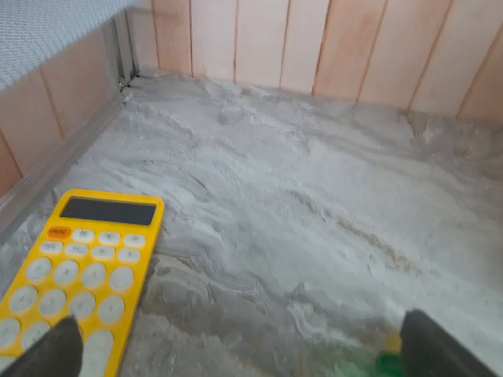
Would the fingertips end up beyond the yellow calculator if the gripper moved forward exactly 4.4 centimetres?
no
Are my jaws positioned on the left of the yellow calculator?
no
